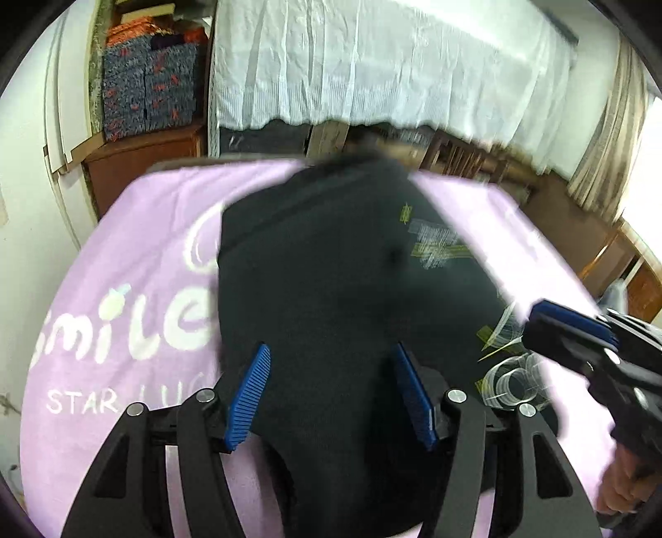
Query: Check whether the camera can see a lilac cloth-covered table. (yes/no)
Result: yes
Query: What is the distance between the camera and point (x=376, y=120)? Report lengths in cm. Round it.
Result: 89
